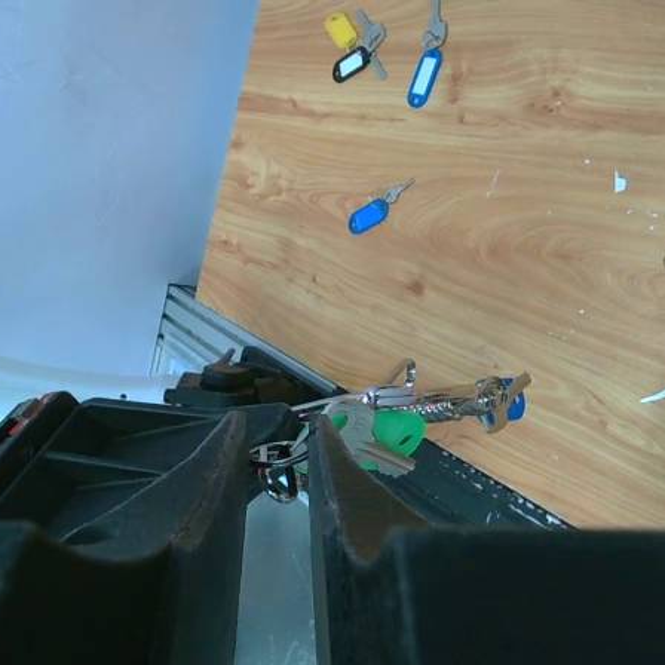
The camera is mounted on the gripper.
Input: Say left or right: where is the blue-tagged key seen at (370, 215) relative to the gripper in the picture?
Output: Right.
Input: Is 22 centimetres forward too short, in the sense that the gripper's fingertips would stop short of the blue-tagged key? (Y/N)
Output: Y.
